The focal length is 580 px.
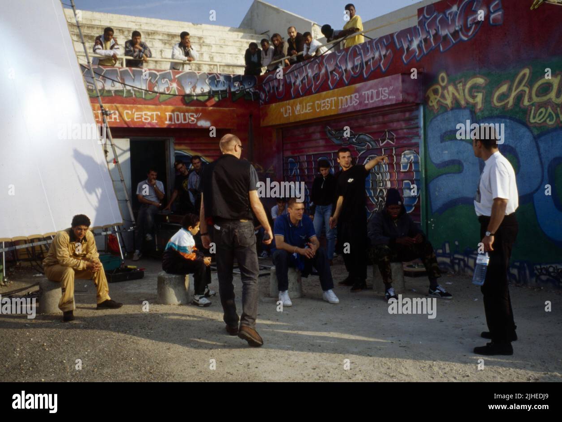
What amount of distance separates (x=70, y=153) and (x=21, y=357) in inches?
167

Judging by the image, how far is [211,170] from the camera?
210 inches

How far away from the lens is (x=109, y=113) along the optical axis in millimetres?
11785

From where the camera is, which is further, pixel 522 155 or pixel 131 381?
pixel 522 155

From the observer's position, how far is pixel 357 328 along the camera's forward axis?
593 cm

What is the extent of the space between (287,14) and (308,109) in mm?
8141

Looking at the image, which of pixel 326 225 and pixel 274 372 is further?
pixel 326 225

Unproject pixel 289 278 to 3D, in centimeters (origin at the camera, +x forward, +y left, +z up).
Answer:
(750, -12, -87)

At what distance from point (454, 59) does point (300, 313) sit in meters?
4.86

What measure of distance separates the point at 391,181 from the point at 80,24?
10.5 m

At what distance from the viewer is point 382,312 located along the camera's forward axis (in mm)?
6642

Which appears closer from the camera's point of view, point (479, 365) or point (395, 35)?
point (479, 365)

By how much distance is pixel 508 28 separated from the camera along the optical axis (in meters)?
8.05

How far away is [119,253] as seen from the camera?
35.5ft

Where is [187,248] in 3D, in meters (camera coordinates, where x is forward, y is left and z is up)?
(7.12, 1.15, -0.46)

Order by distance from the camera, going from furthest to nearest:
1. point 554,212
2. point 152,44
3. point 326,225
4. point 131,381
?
point 152,44 → point 326,225 → point 554,212 → point 131,381

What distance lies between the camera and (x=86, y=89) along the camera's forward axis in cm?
958

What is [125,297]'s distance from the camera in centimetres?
774

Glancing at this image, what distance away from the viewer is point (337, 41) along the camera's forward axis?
11.7 metres

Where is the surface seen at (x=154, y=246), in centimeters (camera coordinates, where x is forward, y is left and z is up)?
(1175, 258, -73)

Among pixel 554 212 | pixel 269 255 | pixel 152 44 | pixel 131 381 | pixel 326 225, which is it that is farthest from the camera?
pixel 152 44

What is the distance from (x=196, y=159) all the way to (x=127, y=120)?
1.68 metres

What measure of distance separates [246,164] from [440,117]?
16.1ft
